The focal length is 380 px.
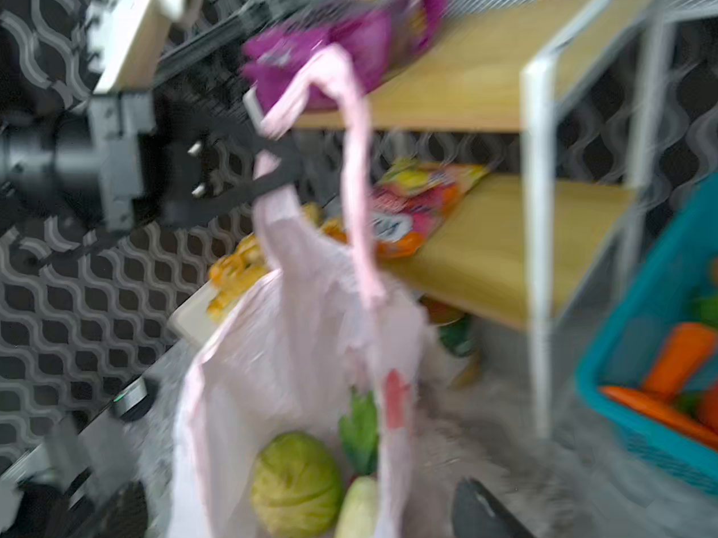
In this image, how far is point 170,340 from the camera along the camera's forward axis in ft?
2.451

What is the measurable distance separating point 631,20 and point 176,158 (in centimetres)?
29.4

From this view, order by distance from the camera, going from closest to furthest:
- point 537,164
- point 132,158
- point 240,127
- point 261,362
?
point 132,158
point 240,127
point 537,164
point 261,362

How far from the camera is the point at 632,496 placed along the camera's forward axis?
381 millimetres

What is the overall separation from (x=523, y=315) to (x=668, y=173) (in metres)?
0.351

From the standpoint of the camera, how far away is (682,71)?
1.603 ft

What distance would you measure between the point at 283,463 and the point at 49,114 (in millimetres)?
307

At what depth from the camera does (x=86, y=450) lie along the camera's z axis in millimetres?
556

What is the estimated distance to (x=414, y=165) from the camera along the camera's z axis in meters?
0.505

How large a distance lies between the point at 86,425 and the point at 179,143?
25.96 inches

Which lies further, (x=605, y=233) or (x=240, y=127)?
(x=605, y=233)

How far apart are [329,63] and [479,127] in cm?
12.1

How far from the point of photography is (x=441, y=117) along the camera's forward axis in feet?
0.900

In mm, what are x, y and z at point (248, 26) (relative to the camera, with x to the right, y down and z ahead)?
(-212, -425, 704)

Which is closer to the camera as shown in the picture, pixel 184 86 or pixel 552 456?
pixel 552 456

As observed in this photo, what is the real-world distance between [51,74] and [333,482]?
0.647m

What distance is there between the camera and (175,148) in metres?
0.194

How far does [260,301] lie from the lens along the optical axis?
0.276 metres

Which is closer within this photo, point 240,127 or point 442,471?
point 240,127

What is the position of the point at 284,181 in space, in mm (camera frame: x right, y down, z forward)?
(-46, -48, 223)

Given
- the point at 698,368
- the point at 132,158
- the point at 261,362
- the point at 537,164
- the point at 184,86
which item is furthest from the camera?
the point at 184,86

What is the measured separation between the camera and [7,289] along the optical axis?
0.516 m

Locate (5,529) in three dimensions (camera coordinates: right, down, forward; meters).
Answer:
(-0.347, 0.241, 0.314)
